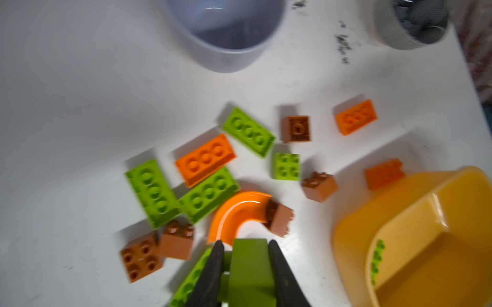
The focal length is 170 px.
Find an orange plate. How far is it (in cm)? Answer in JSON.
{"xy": [245, 207], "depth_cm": 21.0}
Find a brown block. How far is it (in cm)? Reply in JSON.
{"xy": [142, 261], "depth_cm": 17.0}
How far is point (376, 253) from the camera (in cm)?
23.8
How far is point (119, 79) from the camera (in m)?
0.193
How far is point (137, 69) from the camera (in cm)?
19.8
